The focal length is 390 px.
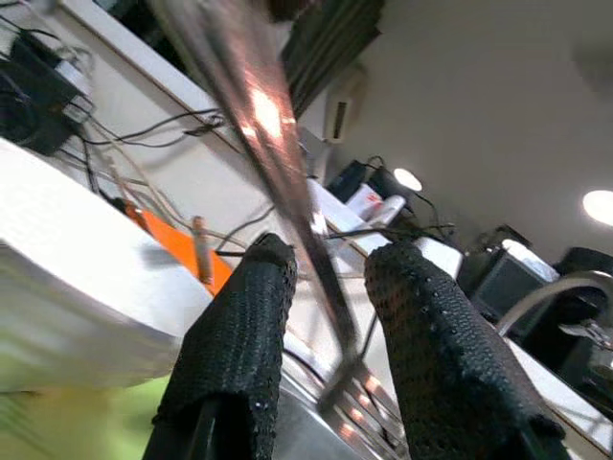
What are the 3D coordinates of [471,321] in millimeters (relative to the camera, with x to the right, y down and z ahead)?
(29, 17, 68)

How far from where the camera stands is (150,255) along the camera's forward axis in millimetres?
269

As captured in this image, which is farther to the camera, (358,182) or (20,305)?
(358,182)

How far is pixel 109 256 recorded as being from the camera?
254 millimetres

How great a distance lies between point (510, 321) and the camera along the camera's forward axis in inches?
20.65

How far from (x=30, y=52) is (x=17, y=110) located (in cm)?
12.6

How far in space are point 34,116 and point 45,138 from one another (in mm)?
116

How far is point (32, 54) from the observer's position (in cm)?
53.7

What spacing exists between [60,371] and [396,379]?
0.438 ft

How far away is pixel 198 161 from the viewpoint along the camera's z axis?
2.076 ft

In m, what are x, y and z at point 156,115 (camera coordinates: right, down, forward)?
(-0.250, -0.186, 0.643)

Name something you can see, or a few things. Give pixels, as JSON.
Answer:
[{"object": "metal fork", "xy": [273, 133]}]

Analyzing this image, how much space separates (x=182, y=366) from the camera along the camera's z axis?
0.064 meters

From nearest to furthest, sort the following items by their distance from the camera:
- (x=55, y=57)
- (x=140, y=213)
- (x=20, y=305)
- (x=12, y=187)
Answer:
(x=20, y=305), (x=12, y=187), (x=140, y=213), (x=55, y=57)

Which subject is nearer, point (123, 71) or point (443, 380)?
point (443, 380)

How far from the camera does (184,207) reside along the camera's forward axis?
0.610 metres

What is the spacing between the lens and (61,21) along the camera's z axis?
26.62 inches

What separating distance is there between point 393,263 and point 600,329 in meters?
0.370
